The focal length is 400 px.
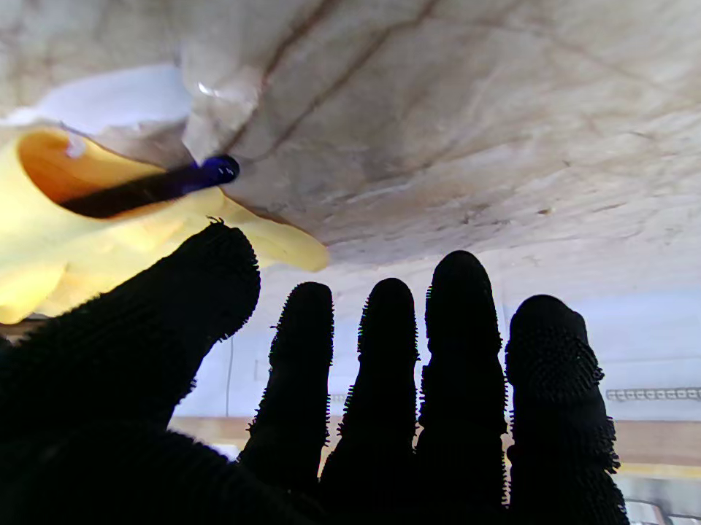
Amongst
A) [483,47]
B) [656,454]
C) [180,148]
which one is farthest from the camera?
[656,454]

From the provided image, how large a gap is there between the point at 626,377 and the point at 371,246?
0.987ft

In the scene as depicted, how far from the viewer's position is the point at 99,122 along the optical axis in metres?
0.077

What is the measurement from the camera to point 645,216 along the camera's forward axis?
5.50 inches

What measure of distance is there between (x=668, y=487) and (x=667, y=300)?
0.148 metres

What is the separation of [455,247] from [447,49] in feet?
0.396

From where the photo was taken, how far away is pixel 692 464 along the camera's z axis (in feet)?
0.946

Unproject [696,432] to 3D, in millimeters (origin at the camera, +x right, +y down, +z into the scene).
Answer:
(268, 132, 294)

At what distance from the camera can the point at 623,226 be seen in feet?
0.494

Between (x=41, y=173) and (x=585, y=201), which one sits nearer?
(x=41, y=173)

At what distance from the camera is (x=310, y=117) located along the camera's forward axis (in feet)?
0.253

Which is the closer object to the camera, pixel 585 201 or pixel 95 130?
pixel 95 130

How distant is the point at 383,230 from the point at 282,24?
0.093 m

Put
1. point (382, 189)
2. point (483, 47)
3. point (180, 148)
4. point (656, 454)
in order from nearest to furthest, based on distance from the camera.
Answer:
point (483, 47), point (180, 148), point (382, 189), point (656, 454)

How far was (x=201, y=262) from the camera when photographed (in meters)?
0.078

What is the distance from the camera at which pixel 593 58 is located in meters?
0.064

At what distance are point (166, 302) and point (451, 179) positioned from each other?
75 millimetres

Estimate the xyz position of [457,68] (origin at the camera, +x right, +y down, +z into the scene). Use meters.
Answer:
(0.017, -0.031, 0.065)

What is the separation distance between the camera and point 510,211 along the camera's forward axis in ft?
0.428

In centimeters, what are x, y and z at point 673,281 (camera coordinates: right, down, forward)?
(24.1, 1.4, 28.8)

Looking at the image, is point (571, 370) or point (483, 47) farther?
point (571, 370)

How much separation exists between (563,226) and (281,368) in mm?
115

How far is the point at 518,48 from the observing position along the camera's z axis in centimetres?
6.1
